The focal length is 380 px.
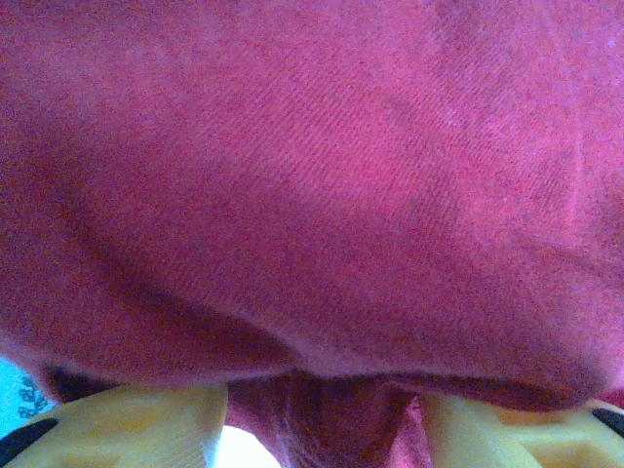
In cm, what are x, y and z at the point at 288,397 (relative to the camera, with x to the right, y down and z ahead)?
(-0.7, 3.9, 9.1)

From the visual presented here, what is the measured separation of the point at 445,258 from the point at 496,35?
5.5cm

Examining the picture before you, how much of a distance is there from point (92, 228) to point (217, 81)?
0.036 meters

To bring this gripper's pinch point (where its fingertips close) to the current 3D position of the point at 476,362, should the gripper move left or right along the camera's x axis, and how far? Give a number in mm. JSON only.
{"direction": "right", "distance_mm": 29}

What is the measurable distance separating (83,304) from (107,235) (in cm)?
1.4

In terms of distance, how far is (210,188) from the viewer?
0.069 metres

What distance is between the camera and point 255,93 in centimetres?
6.9

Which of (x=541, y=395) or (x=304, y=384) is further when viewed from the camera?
(x=304, y=384)

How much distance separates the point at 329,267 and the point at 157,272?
0.105 feet

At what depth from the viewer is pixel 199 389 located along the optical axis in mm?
74

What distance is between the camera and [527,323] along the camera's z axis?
2.83 inches

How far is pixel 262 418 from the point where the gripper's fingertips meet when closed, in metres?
0.019

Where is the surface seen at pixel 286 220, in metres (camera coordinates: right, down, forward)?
(-0.005, -0.003, 0.070)

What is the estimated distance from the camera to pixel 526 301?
0.073 m

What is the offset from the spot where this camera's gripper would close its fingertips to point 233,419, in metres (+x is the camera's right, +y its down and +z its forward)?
(-0.023, 0.014, 0.004)

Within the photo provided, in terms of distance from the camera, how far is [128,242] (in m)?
0.069

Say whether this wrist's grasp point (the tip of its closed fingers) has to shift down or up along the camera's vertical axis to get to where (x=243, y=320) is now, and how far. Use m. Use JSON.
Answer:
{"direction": "up", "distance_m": 0.018}

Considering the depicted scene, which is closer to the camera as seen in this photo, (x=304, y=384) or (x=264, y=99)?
(x=264, y=99)

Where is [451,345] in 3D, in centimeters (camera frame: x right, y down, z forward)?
(2.6, 2.1, 7.2)

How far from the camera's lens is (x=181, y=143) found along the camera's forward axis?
0.068 m

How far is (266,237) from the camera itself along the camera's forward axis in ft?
0.232

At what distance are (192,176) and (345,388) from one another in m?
0.057

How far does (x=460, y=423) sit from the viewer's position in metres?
0.065
